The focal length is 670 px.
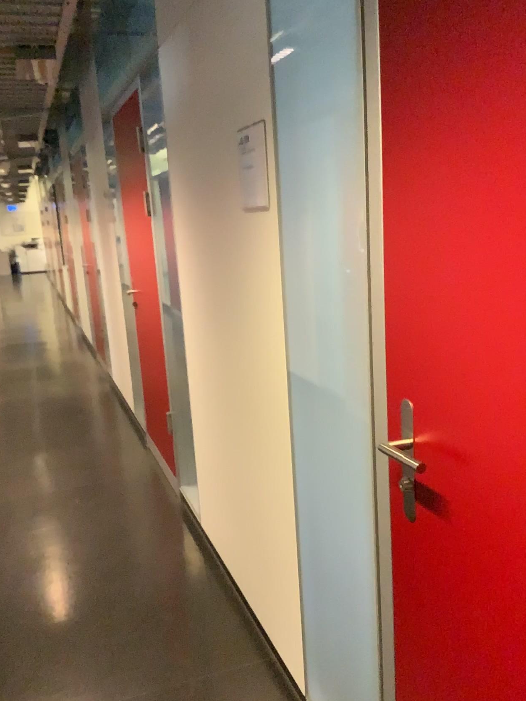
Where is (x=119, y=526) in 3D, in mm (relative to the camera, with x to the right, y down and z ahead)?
(-713, 869, 3333)

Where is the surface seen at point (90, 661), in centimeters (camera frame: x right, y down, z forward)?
(-59, 106, 230)

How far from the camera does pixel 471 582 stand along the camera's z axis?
1085 millimetres

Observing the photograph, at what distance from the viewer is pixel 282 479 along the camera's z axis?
194 cm

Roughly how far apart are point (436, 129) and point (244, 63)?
3.13 feet

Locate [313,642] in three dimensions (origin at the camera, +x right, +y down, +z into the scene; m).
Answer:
(0.14, 0.82, 1.88)

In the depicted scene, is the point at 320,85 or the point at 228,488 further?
the point at 228,488

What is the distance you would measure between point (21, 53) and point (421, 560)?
9.69 ft

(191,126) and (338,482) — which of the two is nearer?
(338,482)

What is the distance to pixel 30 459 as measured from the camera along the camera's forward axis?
14.2 ft

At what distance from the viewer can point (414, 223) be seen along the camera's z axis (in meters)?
1.11

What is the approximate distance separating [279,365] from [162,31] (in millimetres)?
1481

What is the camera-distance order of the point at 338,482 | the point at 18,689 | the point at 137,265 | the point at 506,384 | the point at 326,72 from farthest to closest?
the point at 137,265 > the point at 18,689 > the point at 338,482 > the point at 326,72 > the point at 506,384

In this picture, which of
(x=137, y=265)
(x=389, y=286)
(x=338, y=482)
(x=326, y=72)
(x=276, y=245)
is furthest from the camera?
(x=137, y=265)

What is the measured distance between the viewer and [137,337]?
434 centimetres

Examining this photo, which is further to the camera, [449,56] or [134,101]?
[134,101]

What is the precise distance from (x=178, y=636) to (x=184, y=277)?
1395mm

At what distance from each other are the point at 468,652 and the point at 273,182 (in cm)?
115

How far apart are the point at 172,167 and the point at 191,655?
6.01 ft

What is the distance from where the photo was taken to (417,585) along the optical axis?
4.15 ft

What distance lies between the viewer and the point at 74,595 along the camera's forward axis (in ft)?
8.93

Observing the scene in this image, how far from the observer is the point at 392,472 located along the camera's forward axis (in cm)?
134

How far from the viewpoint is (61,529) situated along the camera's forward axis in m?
3.32
